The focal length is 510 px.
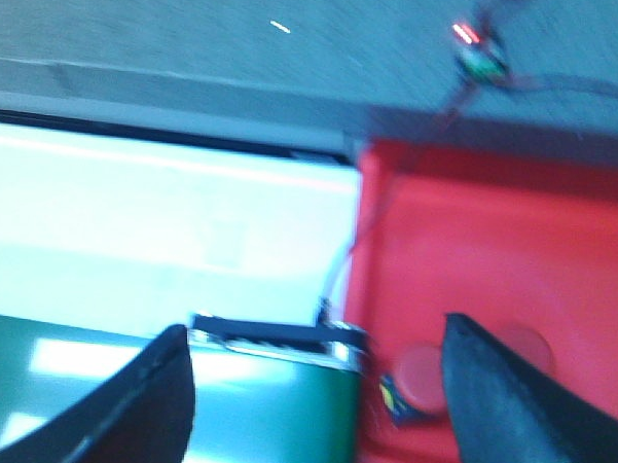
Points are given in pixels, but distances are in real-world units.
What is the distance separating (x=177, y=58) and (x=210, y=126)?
0.235ft

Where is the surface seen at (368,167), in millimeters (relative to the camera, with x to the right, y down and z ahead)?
(48, -52, 409)

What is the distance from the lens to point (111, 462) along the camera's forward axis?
73 mm

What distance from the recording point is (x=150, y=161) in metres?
0.453

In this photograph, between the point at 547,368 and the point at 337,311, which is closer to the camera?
the point at 547,368

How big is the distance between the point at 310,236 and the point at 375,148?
3.54 inches

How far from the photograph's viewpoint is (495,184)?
1.386 ft

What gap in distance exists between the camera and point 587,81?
36.3 cm

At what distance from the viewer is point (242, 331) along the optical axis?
1.027 ft

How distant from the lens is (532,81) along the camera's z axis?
0.363 metres

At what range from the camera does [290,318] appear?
1.259 feet

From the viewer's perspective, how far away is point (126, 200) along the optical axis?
435 mm

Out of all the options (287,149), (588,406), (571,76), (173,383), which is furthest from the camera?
(287,149)

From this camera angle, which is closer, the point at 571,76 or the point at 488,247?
the point at 571,76

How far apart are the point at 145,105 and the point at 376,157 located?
191 millimetres

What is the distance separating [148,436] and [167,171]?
0.383m

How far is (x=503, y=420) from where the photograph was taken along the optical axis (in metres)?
0.084

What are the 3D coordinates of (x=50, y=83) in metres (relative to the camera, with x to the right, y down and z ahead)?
(-0.203, -0.116, 0.402)

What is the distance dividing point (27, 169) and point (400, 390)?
1.219ft

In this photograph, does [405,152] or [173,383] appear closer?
[173,383]

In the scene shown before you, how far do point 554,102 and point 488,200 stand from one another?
0.324 feet

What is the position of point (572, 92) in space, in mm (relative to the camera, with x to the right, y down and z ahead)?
(186, -99, 358)

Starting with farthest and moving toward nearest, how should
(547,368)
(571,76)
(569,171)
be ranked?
(569,171) > (571,76) > (547,368)
